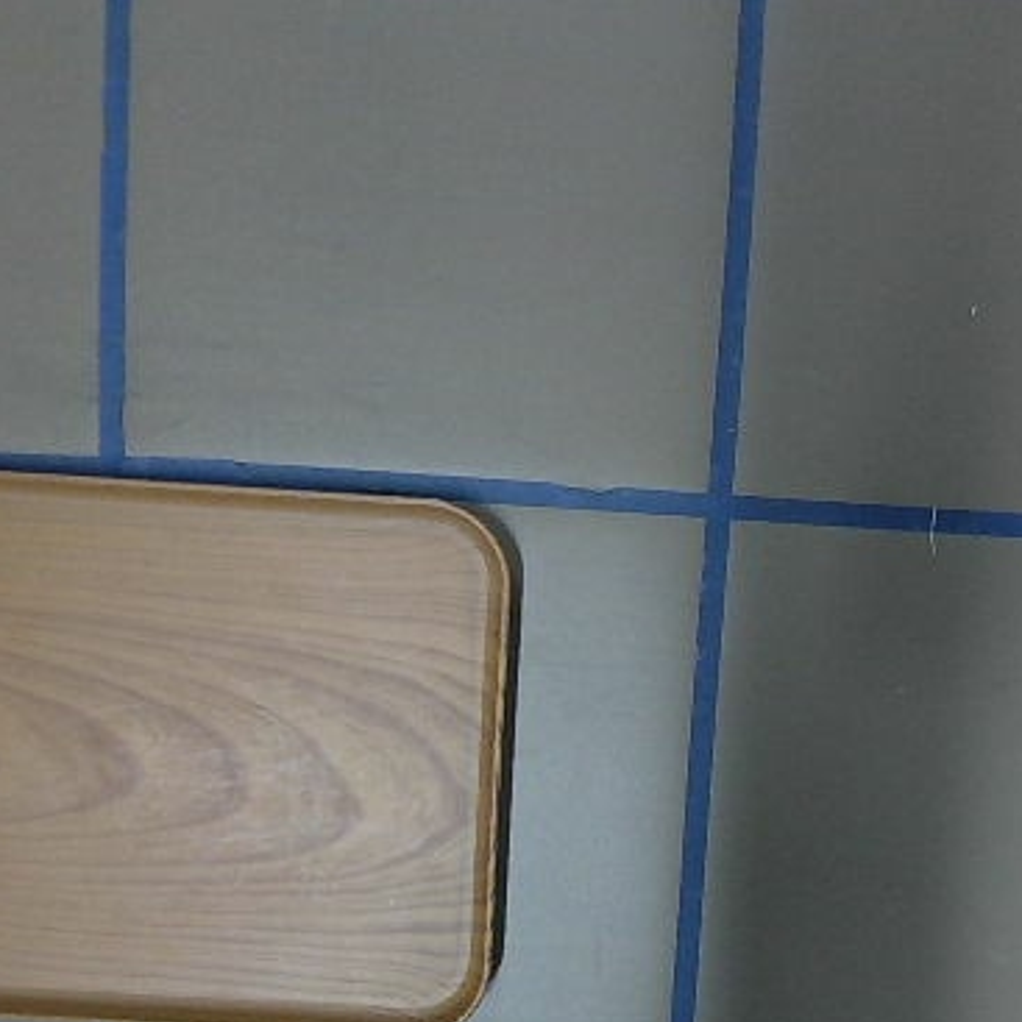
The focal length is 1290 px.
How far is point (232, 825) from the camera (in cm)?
52.7
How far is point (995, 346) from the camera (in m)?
0.52
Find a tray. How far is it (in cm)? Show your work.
Position in the image: (151, 756)
Endpoints: (125, 1020), (154, 486)
Size in pixels = sqrt((154 - 125)**2 + (1020 - 486)**2) = 535 px
Physical size ~ 22.1 cm
Depth = focal length * physical size / size in pixels = 1290 * 22.1 / 535 = 53.3 cm
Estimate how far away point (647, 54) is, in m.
0.50
